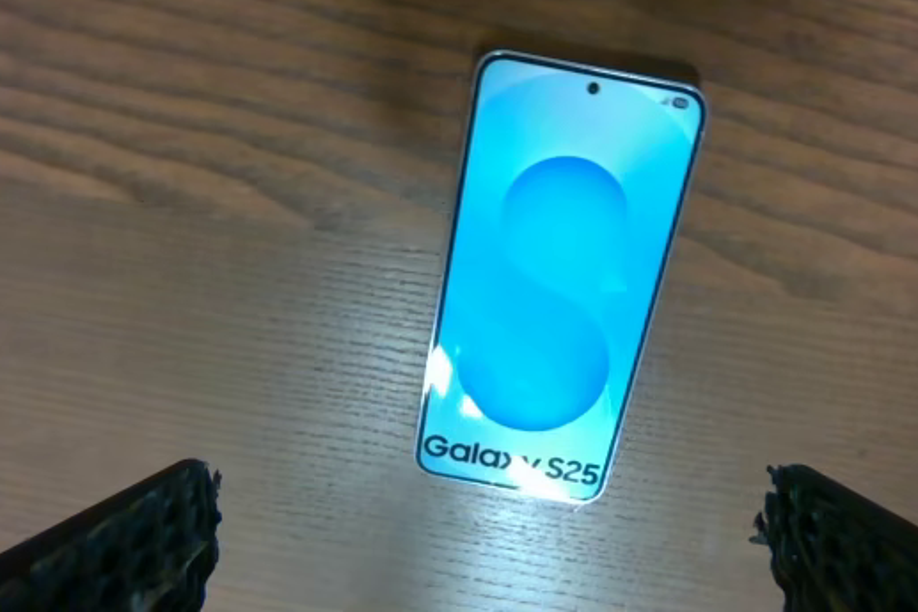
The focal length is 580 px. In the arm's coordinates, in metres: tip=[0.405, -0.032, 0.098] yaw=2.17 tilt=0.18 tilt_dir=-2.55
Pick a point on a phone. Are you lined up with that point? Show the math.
Phone: at (585, 132)
Spot straight below the gripper: (486, 314)
Offset right in the image ≈ 0.029 m
Offset up in the image ≈ 0.058 m
Image right, in the arm's axes = (cos(yaw), sin(yaw)) = (cos(2.17), sin(2.17)) = (-0.564, 0.826)
Image up, in the arm's axes = (-sin(yaw), cos(yaw)) = (-0.826, -0.564)
Move = offset right × image right + offset up × image up = 0.029 × (-0.564, 0.826) + 0.058 × (-0.826, -0.564) = (-0.064, -0.009) m
Target = tip + move = (0.405, -0.032) + (-0.064, -0.009) = (0.341, -0.041) m
Distance to move = √((-0.064)² + (-0.009)²) = 0.065 m
Lined up (within 0.02 m)? 0.065 ≥ 0.02, so no
